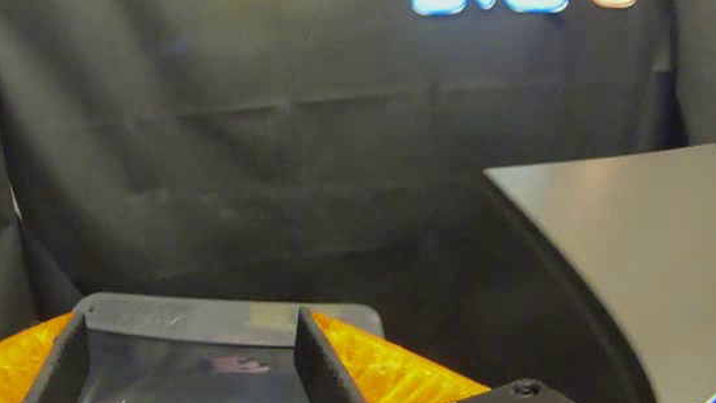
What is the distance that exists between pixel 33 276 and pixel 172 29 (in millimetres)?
679

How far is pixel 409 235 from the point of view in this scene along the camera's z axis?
1.013 metres

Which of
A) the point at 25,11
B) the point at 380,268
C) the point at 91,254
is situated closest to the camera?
the point at 25,11

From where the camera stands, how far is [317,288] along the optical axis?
1.017m

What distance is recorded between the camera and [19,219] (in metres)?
0.675

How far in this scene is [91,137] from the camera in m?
0.730

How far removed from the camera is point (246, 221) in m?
0.917

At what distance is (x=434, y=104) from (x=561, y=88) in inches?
13.69

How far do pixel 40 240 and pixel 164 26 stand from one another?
0.589 m

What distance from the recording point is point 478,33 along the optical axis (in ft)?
2.808

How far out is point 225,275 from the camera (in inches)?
37.05

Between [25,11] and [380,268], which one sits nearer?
[25,11]

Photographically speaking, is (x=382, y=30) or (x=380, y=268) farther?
(x=380, y=268)

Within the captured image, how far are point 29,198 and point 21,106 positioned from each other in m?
0.231

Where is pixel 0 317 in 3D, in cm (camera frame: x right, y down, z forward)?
(-66.0, 29.7, 60.3)

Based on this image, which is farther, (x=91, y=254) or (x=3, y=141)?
(x=91, y=254)

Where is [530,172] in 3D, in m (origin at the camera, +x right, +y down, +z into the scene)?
(0.173, -0.026, 0.401)

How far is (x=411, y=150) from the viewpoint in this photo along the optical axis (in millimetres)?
938

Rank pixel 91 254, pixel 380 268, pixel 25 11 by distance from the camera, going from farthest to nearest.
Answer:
pixel 380 268, pixel 91 254, pixel 25 11

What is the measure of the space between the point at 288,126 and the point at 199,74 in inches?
8.72

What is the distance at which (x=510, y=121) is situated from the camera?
0.946m

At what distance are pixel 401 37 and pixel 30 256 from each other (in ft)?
3.115

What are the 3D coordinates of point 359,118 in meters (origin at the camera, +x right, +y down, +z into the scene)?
(0.007, -0.195, 0.893)
